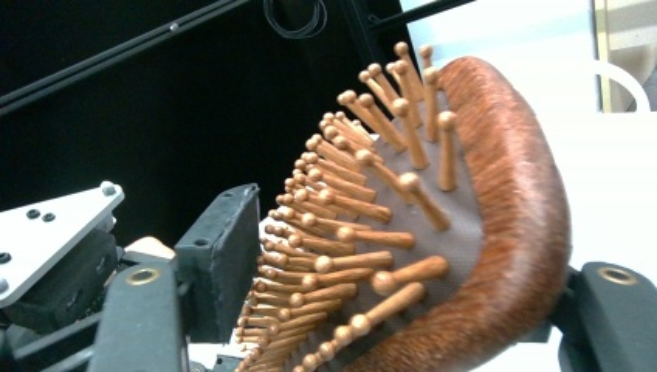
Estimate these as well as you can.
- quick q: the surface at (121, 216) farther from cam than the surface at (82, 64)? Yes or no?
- yes
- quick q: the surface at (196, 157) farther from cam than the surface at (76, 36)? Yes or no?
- yes
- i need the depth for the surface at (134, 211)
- 4.0 feet
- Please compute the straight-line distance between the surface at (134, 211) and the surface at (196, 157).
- 1.0 feet
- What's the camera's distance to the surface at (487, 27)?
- 4.4 feet
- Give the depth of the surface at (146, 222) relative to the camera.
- 4.1 feet
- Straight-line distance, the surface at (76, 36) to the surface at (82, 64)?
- 0.3 feet
